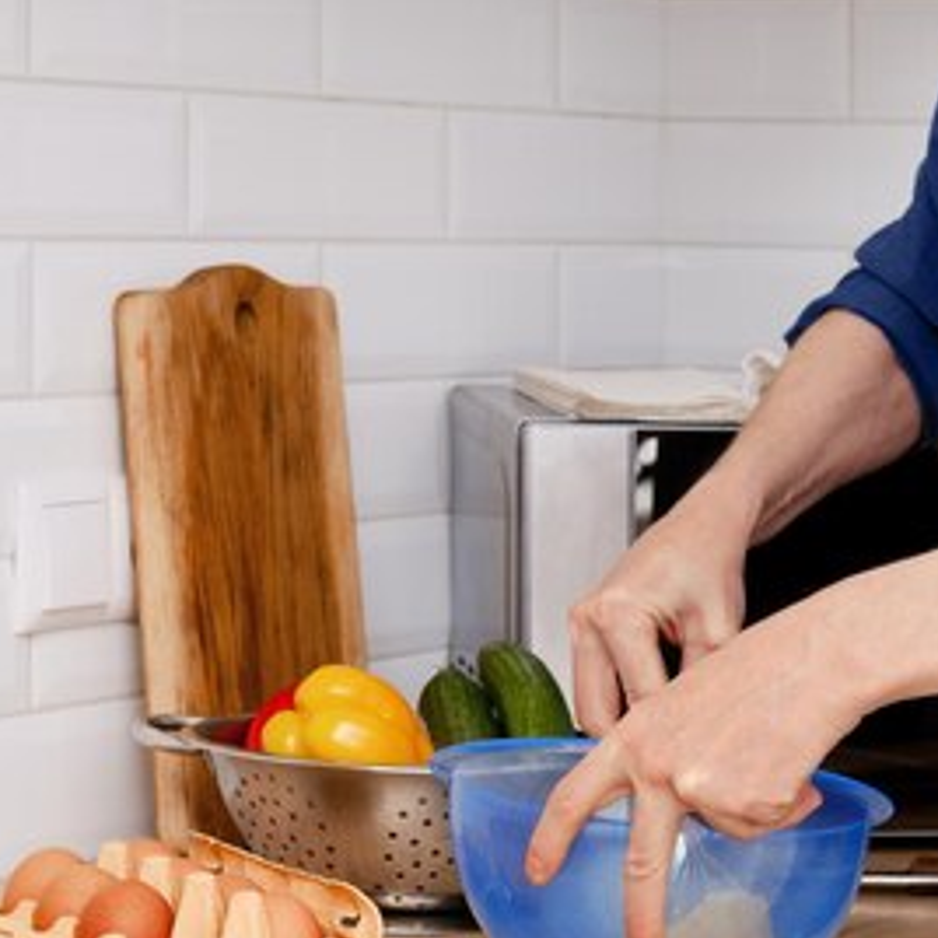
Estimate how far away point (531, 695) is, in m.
1.718
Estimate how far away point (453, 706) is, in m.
1.719
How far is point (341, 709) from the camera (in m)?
1.642
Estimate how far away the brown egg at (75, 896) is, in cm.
141.5
